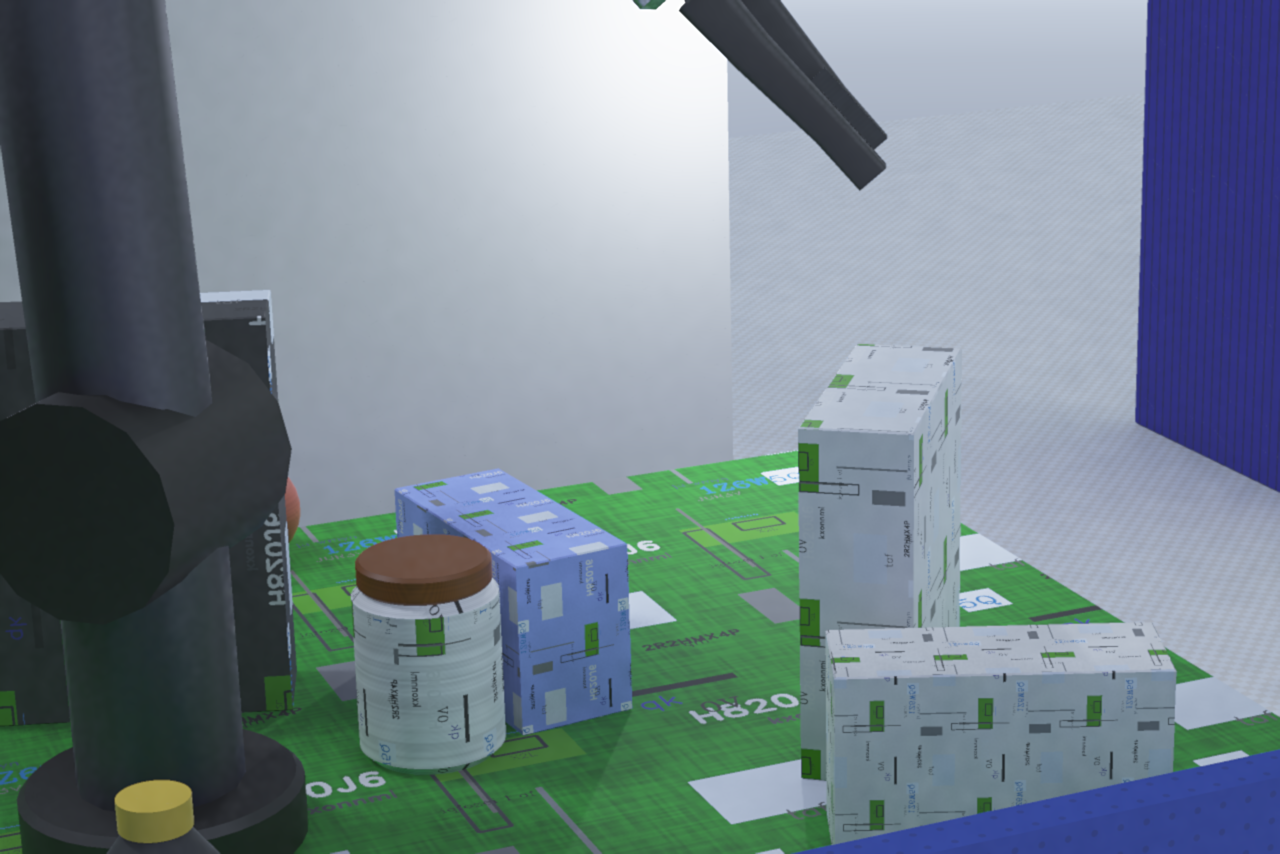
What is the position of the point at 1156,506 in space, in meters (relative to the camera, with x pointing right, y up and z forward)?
(0.735, -0.113, 3.812)

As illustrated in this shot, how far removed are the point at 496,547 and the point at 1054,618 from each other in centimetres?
35.5

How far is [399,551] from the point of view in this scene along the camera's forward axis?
140.1cm

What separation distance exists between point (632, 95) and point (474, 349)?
224mm

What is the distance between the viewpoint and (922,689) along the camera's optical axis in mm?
1252

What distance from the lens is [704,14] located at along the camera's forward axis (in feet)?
3.382

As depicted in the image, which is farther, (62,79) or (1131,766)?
(1131,766)

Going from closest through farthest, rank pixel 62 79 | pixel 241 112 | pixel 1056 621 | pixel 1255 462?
pixel 62 79
pixel 1056 621
pixel 241 112
pixel 1255 462

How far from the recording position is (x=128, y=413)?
1.210 m

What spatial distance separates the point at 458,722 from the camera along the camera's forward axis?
138.3 centimetres

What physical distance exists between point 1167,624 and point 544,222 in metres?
1.613

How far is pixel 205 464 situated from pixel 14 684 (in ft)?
0.979

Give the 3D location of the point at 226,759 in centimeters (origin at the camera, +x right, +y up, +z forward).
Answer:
(-19.9, -16.0, 129.3)

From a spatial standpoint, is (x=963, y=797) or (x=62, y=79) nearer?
(x=62, y=79)

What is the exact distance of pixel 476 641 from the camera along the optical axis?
1378mm

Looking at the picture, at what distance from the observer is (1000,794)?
4.159ft

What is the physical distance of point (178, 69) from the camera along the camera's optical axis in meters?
1.867
